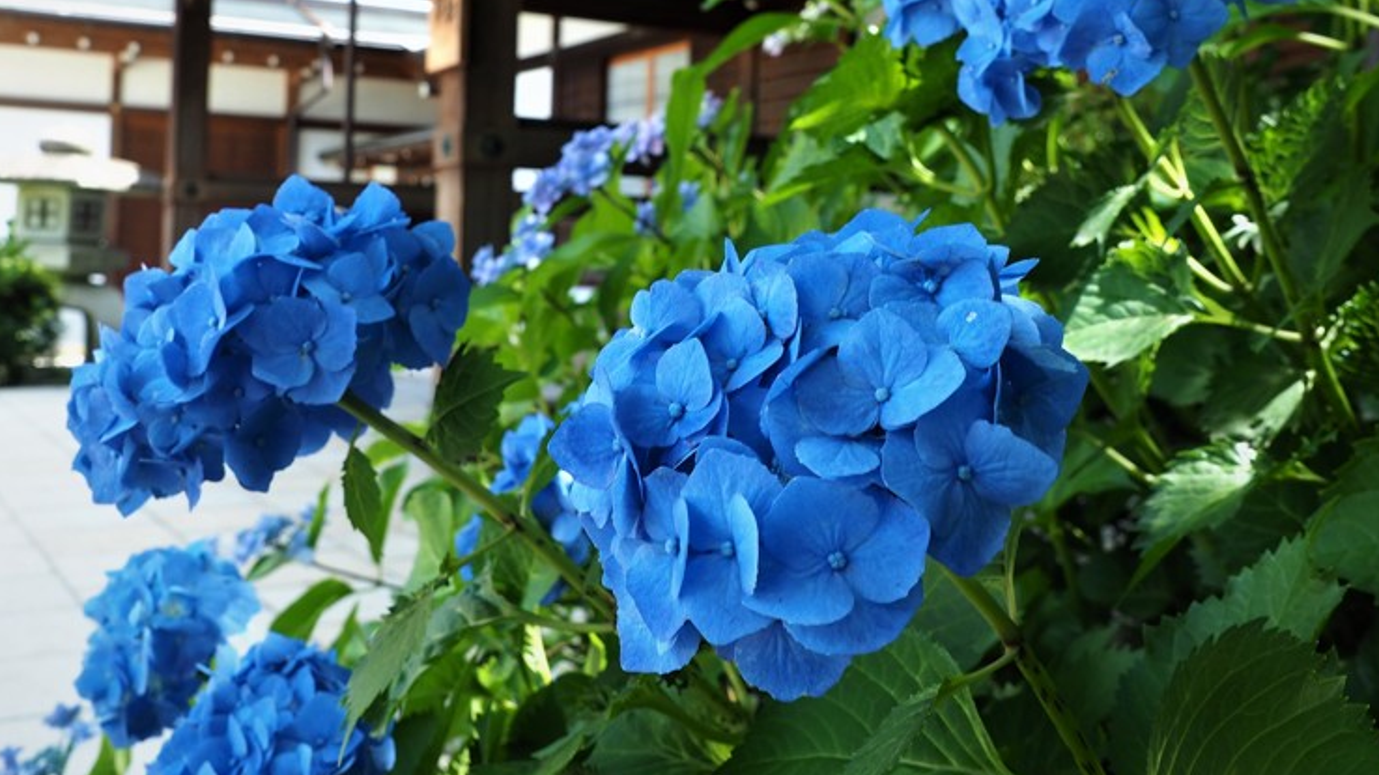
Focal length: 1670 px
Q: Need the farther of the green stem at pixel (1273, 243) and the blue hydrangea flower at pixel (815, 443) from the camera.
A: The green stem.
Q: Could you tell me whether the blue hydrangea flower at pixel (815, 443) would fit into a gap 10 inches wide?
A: Yes.
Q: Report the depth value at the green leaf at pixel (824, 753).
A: Roughly 56.0 centimeters.
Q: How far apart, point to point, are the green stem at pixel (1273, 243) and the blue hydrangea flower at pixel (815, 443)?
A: Roughly 25.6 centimeters.
